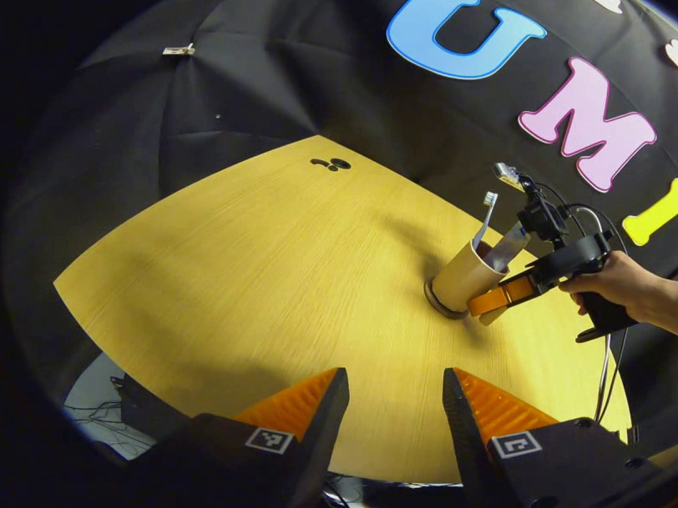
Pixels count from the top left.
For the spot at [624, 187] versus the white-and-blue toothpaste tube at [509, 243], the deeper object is the spot at [624, 187].
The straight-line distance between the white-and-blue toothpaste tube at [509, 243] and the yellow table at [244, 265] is 35.6 centimetres.
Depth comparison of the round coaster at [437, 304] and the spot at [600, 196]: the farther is the spot at [600, 196].
